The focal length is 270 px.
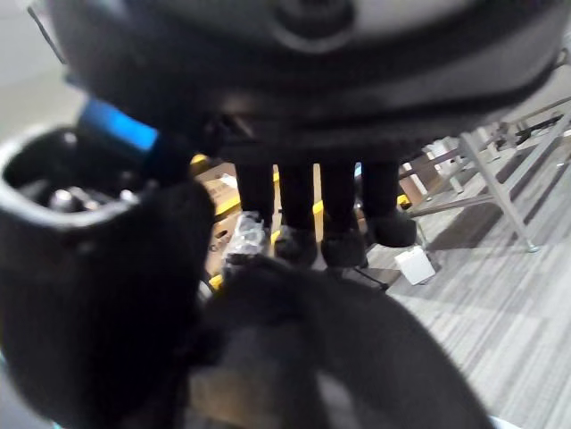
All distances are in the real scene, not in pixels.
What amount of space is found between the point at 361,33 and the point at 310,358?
0.220 feet

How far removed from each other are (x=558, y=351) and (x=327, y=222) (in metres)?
1.077

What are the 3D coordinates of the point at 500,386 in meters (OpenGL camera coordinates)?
(0.618, -0.497, -0.789)

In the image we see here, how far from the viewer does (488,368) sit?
0.859 metres

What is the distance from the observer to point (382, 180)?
4.23 inches

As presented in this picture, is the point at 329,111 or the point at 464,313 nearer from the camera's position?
the point at 329,111

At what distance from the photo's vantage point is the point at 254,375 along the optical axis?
0.058 metres

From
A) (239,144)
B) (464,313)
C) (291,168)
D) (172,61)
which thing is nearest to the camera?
(172,61)

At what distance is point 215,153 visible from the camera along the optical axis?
0.234 feet

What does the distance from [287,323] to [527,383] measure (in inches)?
41.37

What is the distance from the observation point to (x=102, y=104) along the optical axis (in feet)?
0.185

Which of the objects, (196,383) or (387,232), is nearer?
(196,383)

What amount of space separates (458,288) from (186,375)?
1.494m

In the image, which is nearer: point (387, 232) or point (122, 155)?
point (122, 155)

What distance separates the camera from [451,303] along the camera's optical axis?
121.9cm

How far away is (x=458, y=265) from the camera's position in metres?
1.433

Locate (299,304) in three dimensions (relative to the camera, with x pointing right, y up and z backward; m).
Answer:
(0.002, -0.024, -0.075)

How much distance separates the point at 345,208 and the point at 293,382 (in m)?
0.072

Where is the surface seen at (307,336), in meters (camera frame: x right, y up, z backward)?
(0.004, -0.030, -0.068)

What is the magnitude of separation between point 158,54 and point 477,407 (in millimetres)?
111

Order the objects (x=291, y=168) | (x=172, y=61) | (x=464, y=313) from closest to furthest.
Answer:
1. (x=172, y=61)
2. (x=291, y=168)
3. (x=464, y=313)

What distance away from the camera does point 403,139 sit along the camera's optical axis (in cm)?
6.3

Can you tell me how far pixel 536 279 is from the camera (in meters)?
1.043
